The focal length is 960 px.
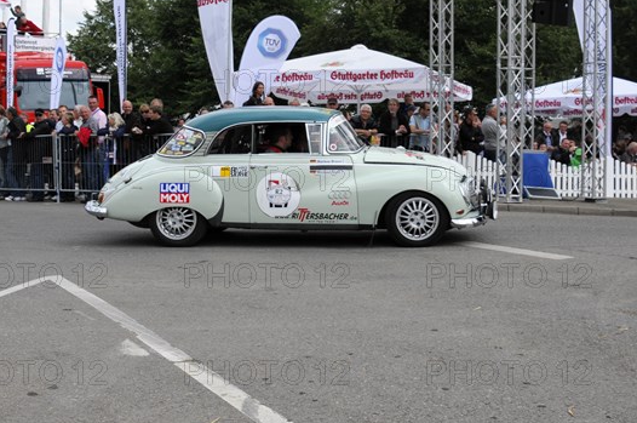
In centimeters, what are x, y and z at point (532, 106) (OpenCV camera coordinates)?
(435, -214, 1970)

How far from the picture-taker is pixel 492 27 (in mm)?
43848

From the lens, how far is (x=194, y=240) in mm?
12125

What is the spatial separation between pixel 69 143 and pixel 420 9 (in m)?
29.8

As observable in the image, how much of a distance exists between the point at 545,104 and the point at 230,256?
15.5 metres

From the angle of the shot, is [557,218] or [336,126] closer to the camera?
[336,126]

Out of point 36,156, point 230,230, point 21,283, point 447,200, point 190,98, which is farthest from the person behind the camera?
point 190,98

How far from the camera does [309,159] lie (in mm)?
11843

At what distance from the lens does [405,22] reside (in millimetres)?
46037

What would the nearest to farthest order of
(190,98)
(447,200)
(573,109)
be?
(447,200)
(573,109)
(190,98)

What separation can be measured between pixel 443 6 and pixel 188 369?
48.8 feet

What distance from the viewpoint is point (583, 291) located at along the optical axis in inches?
353

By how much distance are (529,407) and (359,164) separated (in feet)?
21.9

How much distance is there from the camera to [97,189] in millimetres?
18480

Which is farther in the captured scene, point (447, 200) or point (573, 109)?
point (573, 109)

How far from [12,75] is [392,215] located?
15.6 metres

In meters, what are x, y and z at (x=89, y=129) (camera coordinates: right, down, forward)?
(-4.41, -1.58, 18.46)

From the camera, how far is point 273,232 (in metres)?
13.9

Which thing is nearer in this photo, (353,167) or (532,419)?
(532,419)

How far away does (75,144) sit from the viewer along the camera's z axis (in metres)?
18.6

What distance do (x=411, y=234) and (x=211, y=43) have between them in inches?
396

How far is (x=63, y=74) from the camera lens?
25.8 m

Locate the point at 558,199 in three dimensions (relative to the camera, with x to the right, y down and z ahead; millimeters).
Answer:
(4788, -241, 19299)
